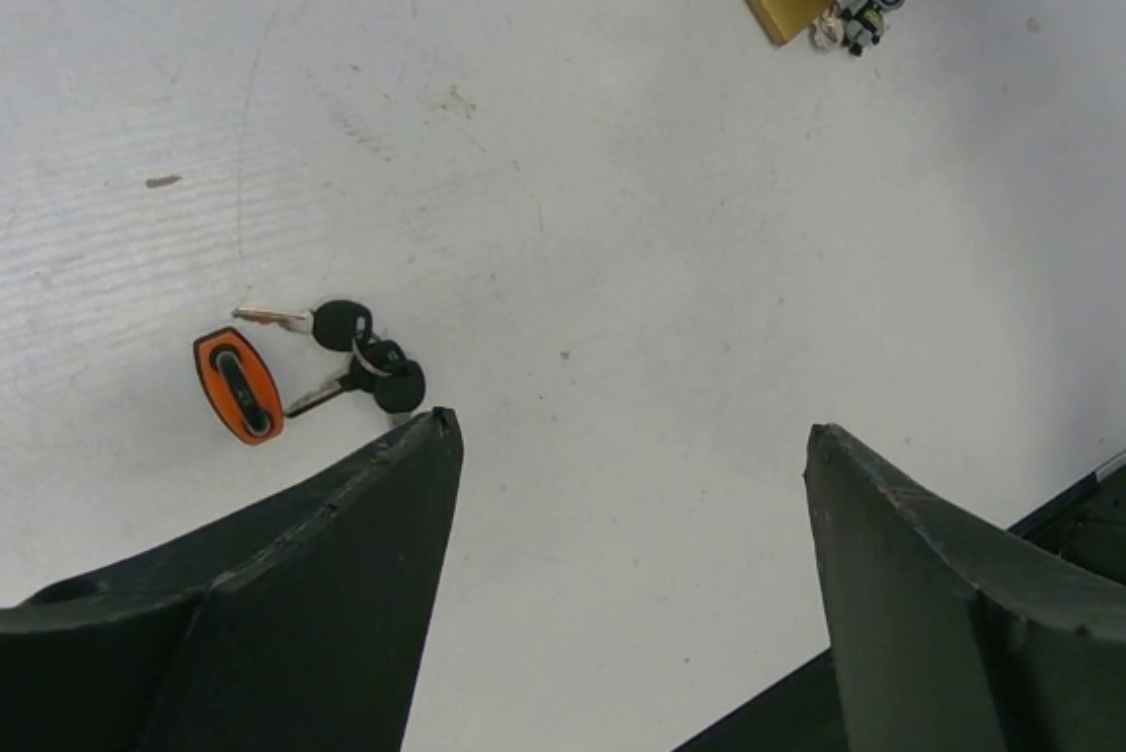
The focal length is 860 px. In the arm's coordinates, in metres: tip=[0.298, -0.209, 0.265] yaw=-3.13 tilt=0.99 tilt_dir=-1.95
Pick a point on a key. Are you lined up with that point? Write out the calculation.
Key: pixel (340, 322)
Where the gripper would land if lowered vertically: (364, 372)
Gap right in the picture ≈ -0.010 m
Gap up in the picture ≈ 0.021 m
Picture right, in the arm's axes = (cos(yaw), sin(yaw)) = (cos(-3.13), sin(-3.13)) = (-1.000, -0.012)
Picture up, in the arm's axes = (-sin(yaw), cos(yaw)) = (0.012, -1.000)
Move = gap right * picture right + gap up * picture up = -0.010 * (-1.000, -0.012) + 0.021 * (0.012, -1.000) = (0.010, -0.021) m
Goal = tip + move = (0.298, -0.209) + (0.010, -0.021) = (0.308, -0.230) m
Length of the move = sqrt(0.010^2 + (-0.021)^2) = 0.023 m
Lined up (within 0.02 m)? 0.023 >= 0.02, so no
